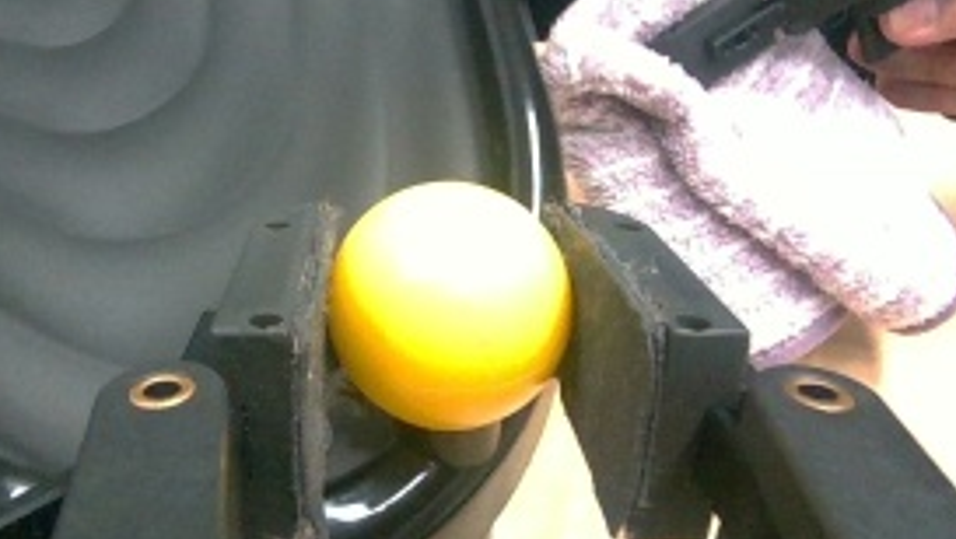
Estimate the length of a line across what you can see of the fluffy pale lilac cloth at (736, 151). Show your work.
Actual span ≈ 15.0 cm
Opposite edges: (574, 4), (927, 324)
Apparent span = sqrt((927 - 574)^2 + (324 - 4)^2) = 476 px
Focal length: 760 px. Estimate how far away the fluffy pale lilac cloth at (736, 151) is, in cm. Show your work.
Distance from the camera = focal length * actual span / apparent span = 760 * 15.0 / 476 = 23.9 cm
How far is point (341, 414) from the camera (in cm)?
10.2
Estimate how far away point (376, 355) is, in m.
0.091
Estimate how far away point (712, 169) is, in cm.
22.9
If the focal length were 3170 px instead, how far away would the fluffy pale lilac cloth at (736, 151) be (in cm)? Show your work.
Distance from the camera = focal length * actual span / apparent span = 3170 * 15.0 / 476 = 99.9 cm
